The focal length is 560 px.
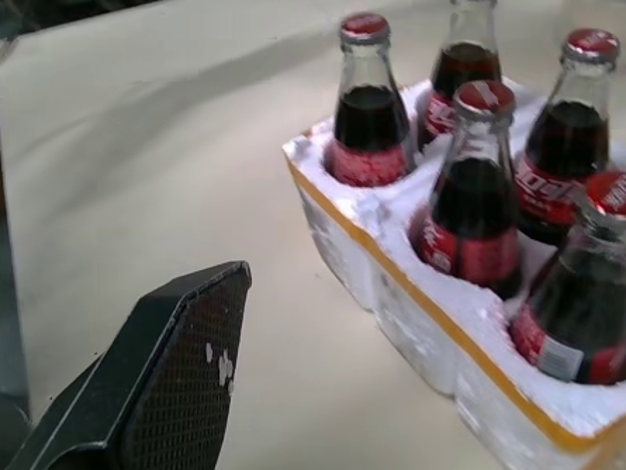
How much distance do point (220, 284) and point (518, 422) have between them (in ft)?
0.67

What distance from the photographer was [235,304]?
95 millimetres

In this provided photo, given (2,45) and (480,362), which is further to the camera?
(2,45)

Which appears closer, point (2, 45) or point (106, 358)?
point (106, 358)

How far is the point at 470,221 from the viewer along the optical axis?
0.877 feet

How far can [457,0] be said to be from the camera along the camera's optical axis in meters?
0.33

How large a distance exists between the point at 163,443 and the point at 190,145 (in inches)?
19.98

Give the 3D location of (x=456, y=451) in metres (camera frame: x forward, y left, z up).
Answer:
(0.313, -0.083, -0.125)

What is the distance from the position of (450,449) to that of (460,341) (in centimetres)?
9.0

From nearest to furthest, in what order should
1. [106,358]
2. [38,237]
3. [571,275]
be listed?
[106,358] < [571,275] < [38,237]

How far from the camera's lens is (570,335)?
0.22 metres

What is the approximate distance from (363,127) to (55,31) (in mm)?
606

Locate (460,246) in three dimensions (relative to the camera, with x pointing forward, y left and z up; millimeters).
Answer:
(276, -75, -6)

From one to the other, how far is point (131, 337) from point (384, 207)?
262 mm

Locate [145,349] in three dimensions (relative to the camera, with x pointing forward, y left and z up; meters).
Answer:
(0.069, 0.020, -0.014)

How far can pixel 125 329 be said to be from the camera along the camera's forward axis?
0.07 meters

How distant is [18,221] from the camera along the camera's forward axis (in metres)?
0.51

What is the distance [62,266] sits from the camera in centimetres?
46.2

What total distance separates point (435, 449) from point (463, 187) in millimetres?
158

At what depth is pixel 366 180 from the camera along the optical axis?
13.36 inches

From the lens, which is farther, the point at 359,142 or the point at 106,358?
the point at 359,142

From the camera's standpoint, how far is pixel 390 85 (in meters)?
0.32

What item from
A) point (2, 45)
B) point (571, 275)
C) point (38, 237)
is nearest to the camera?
point (571, 275)
